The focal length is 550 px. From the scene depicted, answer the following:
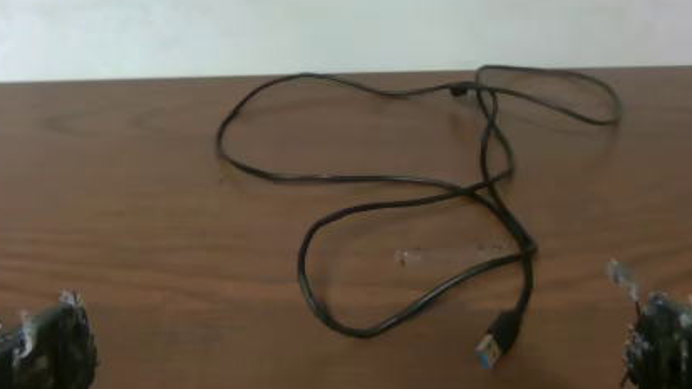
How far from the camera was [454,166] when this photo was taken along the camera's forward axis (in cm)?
44.4

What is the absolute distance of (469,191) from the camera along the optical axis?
0.412 m

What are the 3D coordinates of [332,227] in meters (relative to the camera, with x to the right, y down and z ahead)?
(-0.009, 0.023, 0.389)

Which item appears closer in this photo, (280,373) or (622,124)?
(280,373)

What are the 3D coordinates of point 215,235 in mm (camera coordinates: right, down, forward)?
(-92, 29, 388)

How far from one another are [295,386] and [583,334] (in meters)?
0.159

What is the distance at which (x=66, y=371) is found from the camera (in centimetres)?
9.1

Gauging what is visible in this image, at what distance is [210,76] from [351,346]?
411mm

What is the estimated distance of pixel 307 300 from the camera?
1.090 ft

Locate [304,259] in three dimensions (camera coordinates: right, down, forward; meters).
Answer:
(-0.027, 0.041, 0.357)

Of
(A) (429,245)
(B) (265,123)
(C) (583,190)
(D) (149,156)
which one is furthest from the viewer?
(B) (265,123)

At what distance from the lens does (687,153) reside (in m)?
0.444

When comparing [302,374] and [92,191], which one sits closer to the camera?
[302,374]

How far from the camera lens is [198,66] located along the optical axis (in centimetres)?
60.9

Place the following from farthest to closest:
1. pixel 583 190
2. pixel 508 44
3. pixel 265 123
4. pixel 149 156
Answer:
pixel 508 44, pixel 265 123, pixel 149 156, pixel 583 190

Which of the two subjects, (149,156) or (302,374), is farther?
(149,156)

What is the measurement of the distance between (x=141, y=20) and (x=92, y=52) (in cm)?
7.4

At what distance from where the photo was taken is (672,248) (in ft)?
1.163

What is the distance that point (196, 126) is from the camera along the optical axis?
523mm

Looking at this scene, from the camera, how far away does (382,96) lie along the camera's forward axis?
55.6 centimetres

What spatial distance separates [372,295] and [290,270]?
57 mm

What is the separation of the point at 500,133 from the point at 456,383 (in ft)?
0.854

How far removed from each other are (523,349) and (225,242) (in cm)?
20.4
